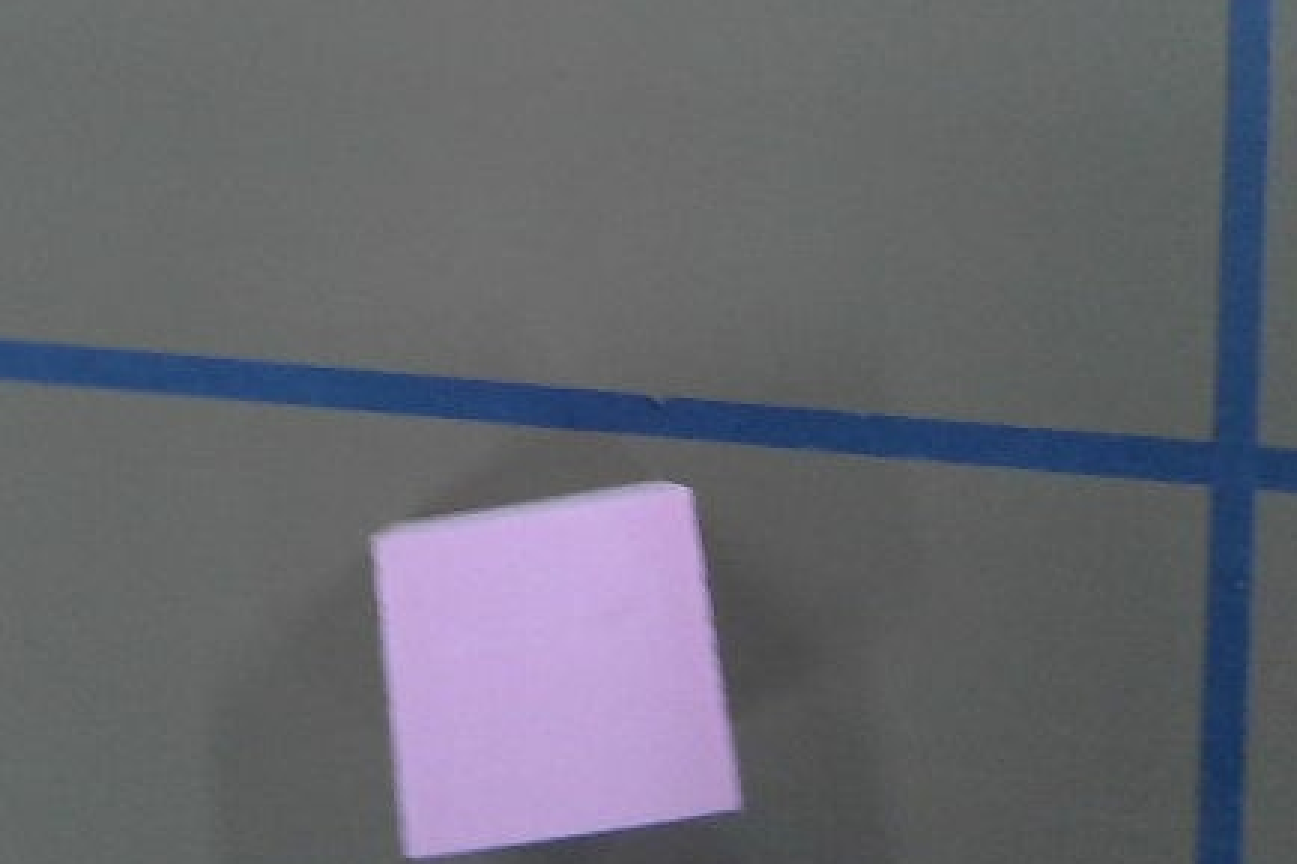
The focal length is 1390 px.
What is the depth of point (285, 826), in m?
0.321
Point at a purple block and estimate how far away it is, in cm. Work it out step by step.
Location: (557, 695)
Edge pixels: (524, 505), (574, 833)
Span in pixels = √((574 − 524)² + (833 − 505)²) = 332 px
True span ≈ 6.1 cm
Distance = focal length × true span / span in pixels = 1390 × 6.1 / 332 = 25.5 cm
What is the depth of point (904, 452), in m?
0.324
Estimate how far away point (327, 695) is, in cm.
32.5
